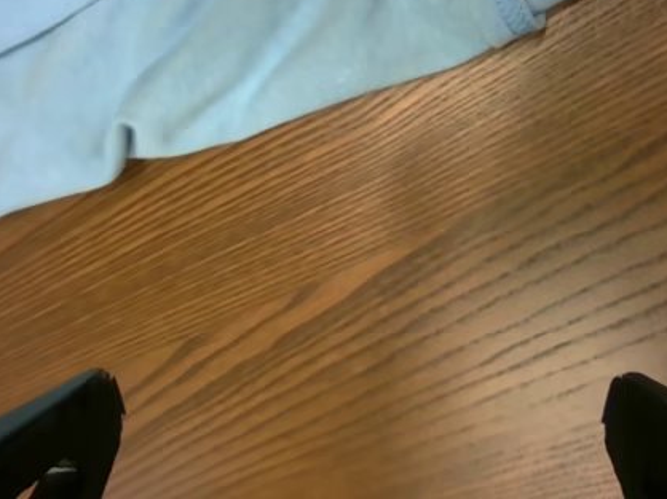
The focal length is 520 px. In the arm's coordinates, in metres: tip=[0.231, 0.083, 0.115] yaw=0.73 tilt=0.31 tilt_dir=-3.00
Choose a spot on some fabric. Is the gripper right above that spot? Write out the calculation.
Fabric: pixel (120, 43)
Going straight down, the gripper lands at: (442, 217)
Error right in the picture ≈ -0.148 m
Error up in the picture ≈ 0.071 m
Picture right, in the arm's axes = (cos(yaw), sin(yaw)) = (cos(0.73), sin(0.73)) = (0.745, 0.667)
Picture up, in the arm's axes = (-sin(yaw), cos(yaw)) = (-0.667, 0.745)
Move = error right · picture right + error up · picture up = -0.148 · (0.745, 0.667) + 0.071 · (-0.667, 0.745) = (-0.158, -0.046) m
Goal = tip + move = (0.231, 0.083) + (-0.158, -0.046) = (0.073, 0.037) m
Length of the move = √((-0.158)² + (-0.046)²) = 0.165 m
Lined up (within 0.02 m)? 0.165 ≥ 0.02, so no
